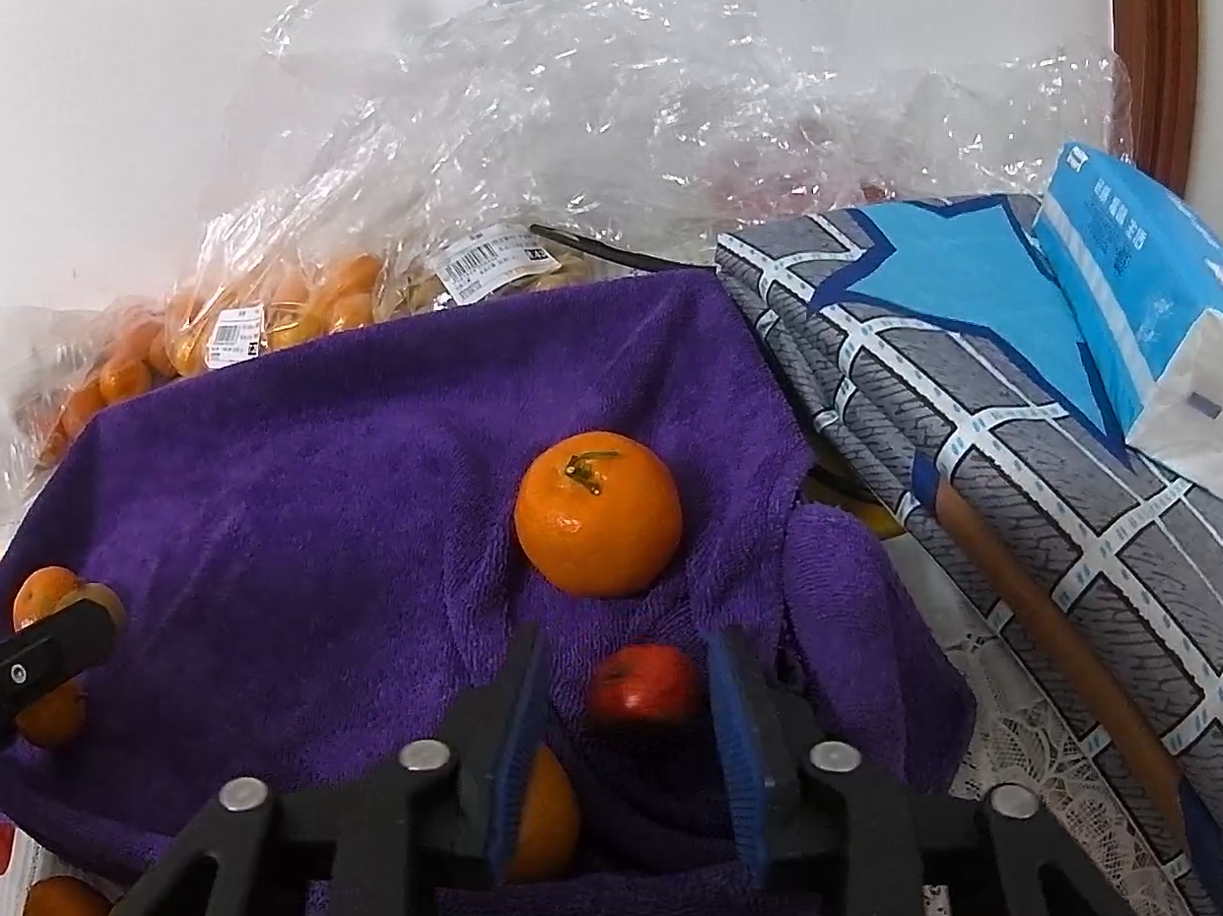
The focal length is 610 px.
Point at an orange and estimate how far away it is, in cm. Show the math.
Position in the image: (597, 517)
Edges: (514, 514), (681, 514)
Size in the image = 681 - 514 = 167 px
True size ~ 4.1 cm
Distance from the camera = focal length * true size / size in the image = 610 * 4.1 / 167 = 15.0 cm
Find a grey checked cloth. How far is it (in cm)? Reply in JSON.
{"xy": [1128, 549], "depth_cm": 9.7}
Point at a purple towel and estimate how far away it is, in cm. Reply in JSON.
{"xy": [297, 522], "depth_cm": 19.6}
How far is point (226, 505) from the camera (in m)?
0.210
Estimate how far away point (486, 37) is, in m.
0.272
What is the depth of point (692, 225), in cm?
25.6
